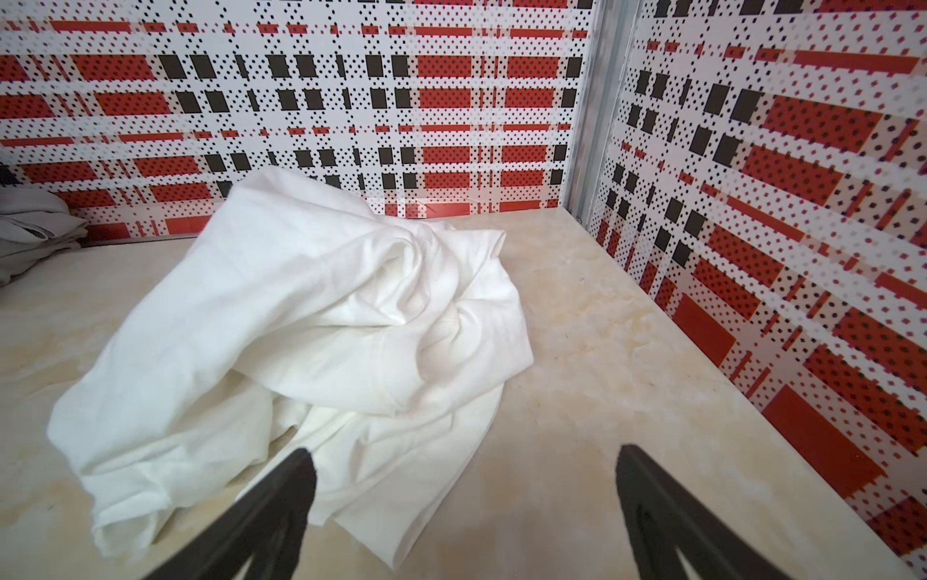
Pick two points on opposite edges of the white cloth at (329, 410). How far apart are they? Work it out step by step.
Real span: about 18.3 cm
Edge pixels: (151, 291), (449, 490)
Span in the image = sqrt((449 - 151)^2 + (490 - 291)^2) = 358 px
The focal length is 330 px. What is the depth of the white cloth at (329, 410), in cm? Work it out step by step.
Distance = focal length * real span / span in the image = 330 * 18.3 / 358 = 16.9 cm
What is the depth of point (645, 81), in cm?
37.8
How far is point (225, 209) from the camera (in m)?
0.180
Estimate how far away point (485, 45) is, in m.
0.400
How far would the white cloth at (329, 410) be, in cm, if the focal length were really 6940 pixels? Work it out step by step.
Distance = focal length * real span / span in the image = 6940 * 18.3 / 358 = 354.8 cm
